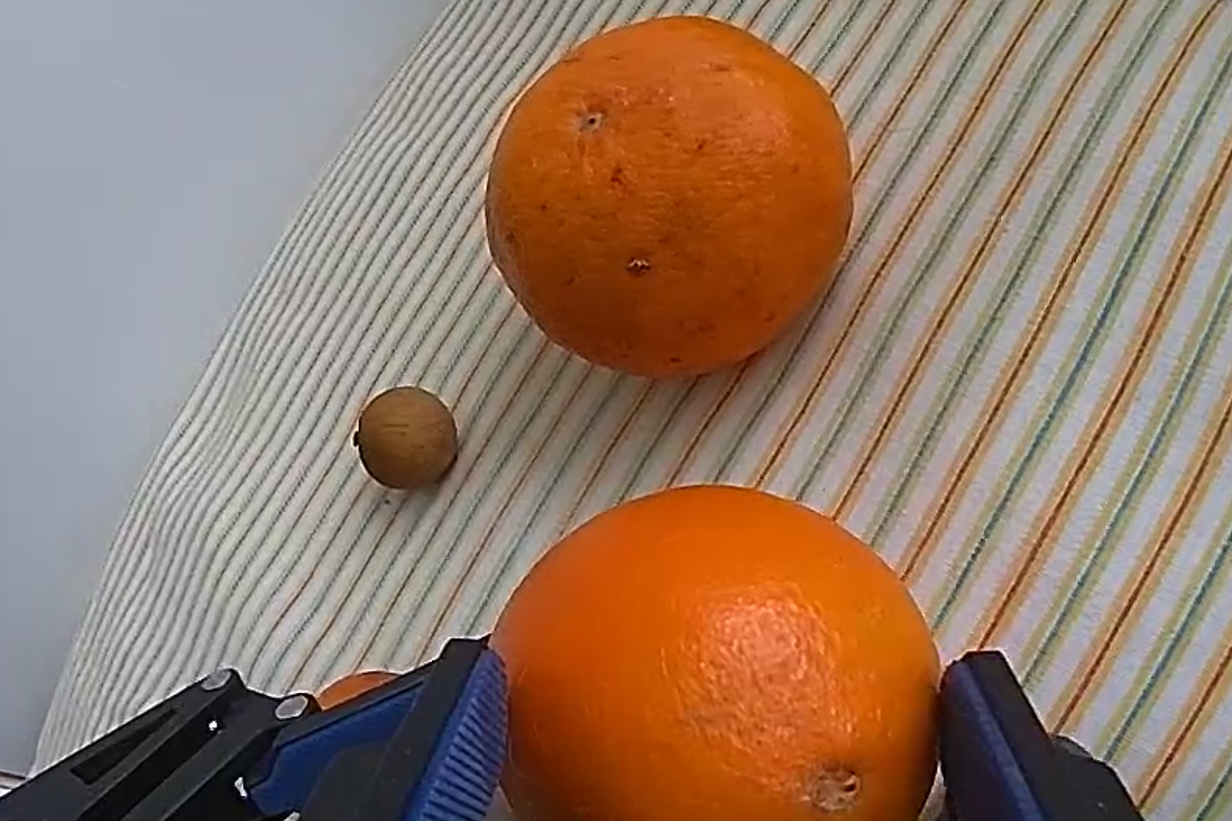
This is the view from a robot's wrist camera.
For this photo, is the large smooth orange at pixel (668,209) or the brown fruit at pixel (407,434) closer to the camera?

Going with the large smooth orange.

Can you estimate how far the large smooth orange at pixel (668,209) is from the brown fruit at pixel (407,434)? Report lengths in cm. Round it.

They're about 10 centimeters apart.

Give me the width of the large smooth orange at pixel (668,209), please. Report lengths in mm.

It's about 70 millimeters across.

